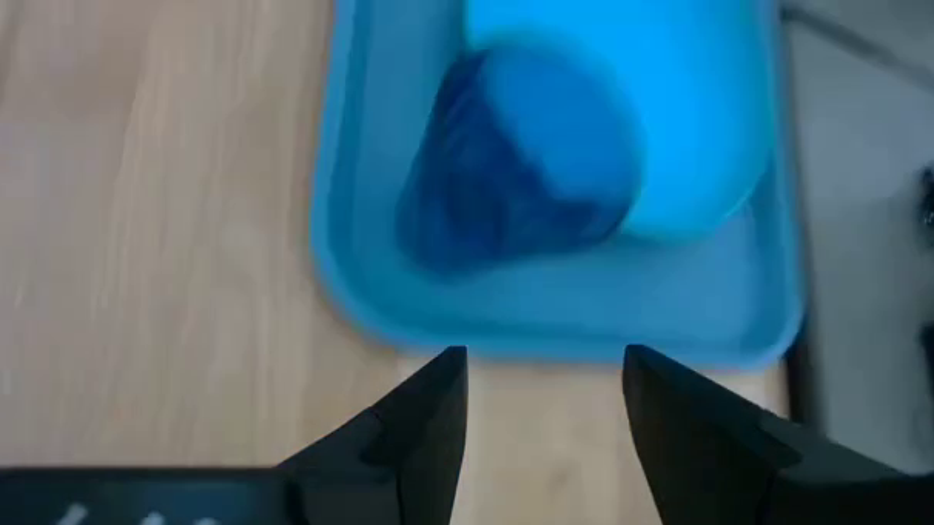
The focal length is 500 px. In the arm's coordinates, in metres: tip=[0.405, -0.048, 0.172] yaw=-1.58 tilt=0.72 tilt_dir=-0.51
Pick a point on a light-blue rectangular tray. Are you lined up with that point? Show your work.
Light-blue rectangular tray: at (697, 299)
Going straight down, the gripper lands at: (386, 389)
Offset right in the picture ≈ 0.223 m
Offset up in the picture ≈ 0.070 m
Picture right, in the arm's axes = (cos(yaw), sin(yaw)) = (cos(-1.58), sin(-1.58)) = (-0.009, -1.000)
Picture up, in the arm's axes = (-sin(yaw), cos(yaw)) = (1.000, -0.009)
Move = offset right · picture right + offset up · picture up = 0.223 · (-0.009, -1.000) + 0.070 · (1.000, -0.009) = (0.068, -0.224) m
Goal = tip + move = (0.405, -0.048) + (0.068, -0.224) = (0.473, -0.272) m
Length of the move = √(0.068² + (-0.224)²) = 0.234 m
Lined up (within 0.02 m)? 0.234 ≥ 0.02, so no
